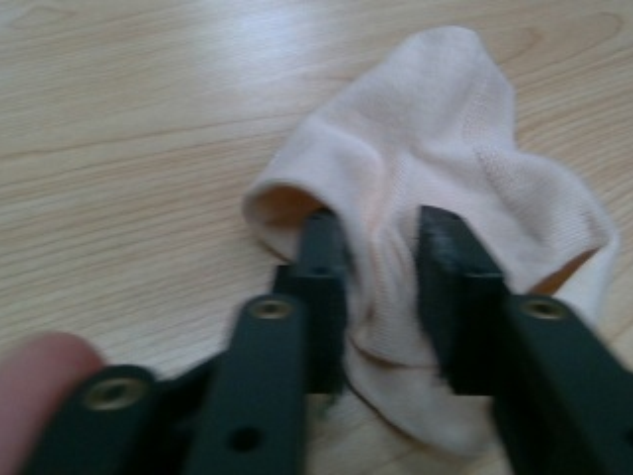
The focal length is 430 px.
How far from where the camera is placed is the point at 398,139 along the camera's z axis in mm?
102

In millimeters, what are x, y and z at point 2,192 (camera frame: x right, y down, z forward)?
(-84, -12, 118)

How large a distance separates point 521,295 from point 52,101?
0.464 ft

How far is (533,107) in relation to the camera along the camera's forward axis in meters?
0.144

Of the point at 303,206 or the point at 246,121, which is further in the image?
the point at 246,121

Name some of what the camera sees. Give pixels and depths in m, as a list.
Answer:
- crumpled sock (452, 187): 0.096 m

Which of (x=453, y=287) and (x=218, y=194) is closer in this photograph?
(x=453, y=287)

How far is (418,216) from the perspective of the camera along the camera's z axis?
90 millimetres

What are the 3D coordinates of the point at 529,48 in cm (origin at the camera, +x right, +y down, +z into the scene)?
(8.2, -7.2, 16.0)

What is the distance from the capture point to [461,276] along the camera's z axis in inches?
2.71

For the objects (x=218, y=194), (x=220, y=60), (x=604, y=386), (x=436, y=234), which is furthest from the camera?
(x=220, y=60)

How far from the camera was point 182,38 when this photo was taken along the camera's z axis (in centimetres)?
15.1

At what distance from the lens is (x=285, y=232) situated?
9.9cm

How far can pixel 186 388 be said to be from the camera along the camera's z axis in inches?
2.51

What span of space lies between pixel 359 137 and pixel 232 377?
6.7 cm

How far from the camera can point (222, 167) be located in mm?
125

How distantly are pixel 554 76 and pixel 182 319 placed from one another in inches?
5.96

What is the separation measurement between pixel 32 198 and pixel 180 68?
0.061 meters
